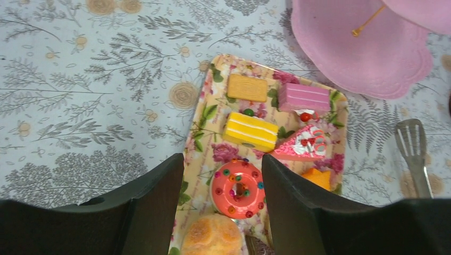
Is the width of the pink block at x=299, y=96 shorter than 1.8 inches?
Yes.

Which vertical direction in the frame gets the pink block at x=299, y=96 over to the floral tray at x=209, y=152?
down

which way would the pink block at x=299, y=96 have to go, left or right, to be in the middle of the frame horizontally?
left

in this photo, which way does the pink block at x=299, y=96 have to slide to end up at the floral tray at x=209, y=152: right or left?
left

